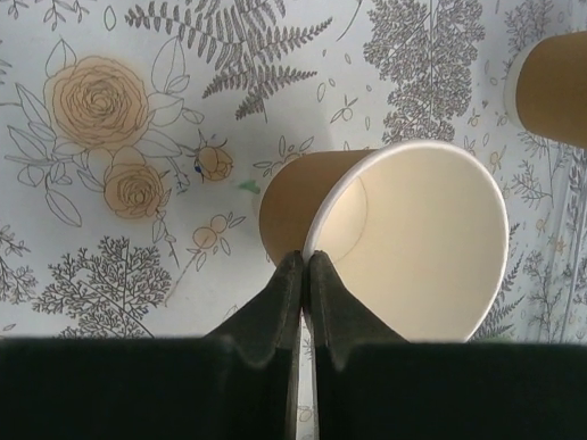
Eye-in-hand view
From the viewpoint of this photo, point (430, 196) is 19cm away.
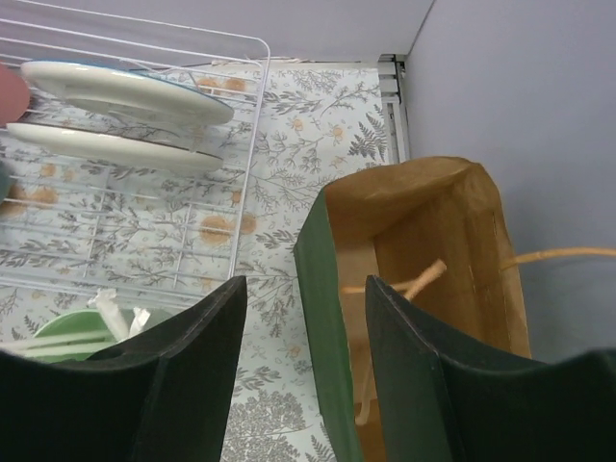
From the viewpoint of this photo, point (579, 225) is 27cm away.
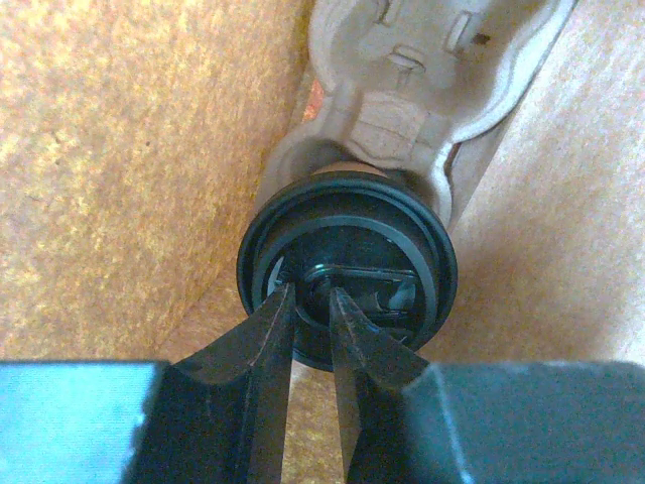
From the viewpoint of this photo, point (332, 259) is 15cm away.
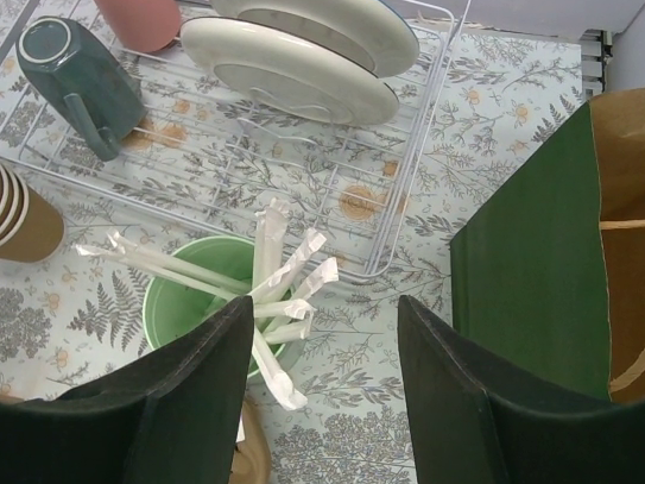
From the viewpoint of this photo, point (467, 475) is 7cm away.
